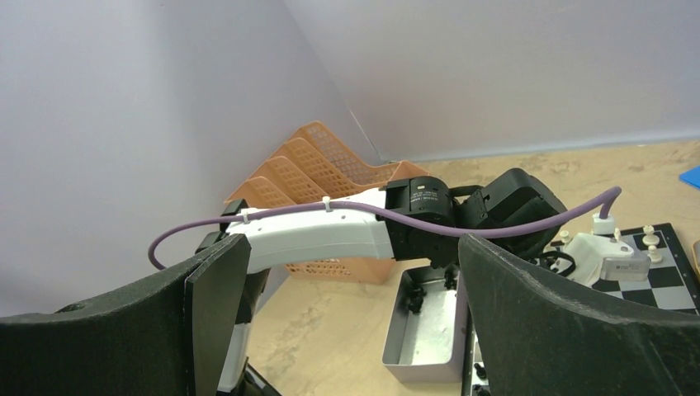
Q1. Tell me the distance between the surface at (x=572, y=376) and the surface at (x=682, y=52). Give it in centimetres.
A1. 72.5

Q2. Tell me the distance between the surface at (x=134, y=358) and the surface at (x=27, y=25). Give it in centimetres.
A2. 87.5

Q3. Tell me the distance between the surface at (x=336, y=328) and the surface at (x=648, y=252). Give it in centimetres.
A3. 53.0

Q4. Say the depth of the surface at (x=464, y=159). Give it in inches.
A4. 37.4

